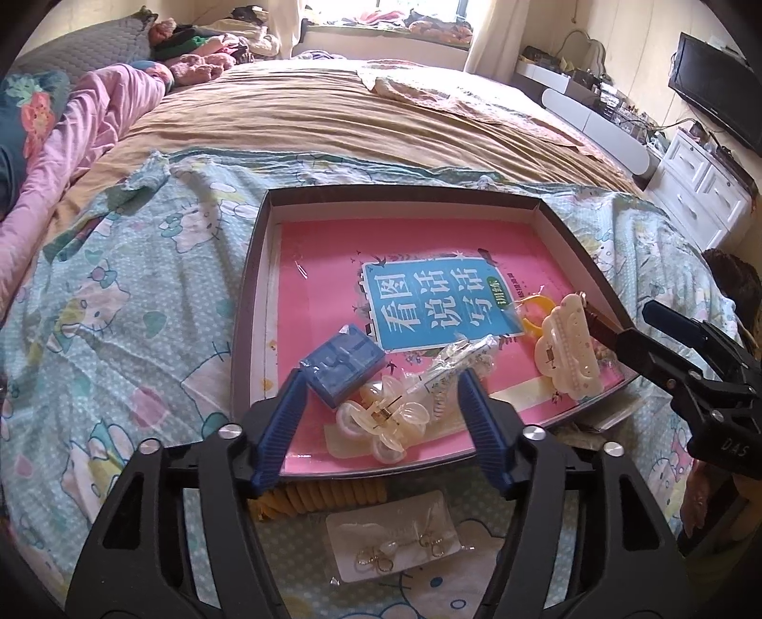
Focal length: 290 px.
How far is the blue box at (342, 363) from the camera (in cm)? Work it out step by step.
Actual size ≈ 3.2 cm
Opposite edges: (325, 343), (361, 385)
Size in pixels = √((361 − 325)² + (385 − 343)²) = 55 px
Depth = focal length × actual size ÷ size in pixels = 290 × 3.2 ÷ 55 = 16.9 cm
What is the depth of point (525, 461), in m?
0.07
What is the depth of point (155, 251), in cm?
23.0
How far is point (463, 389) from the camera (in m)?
0.11
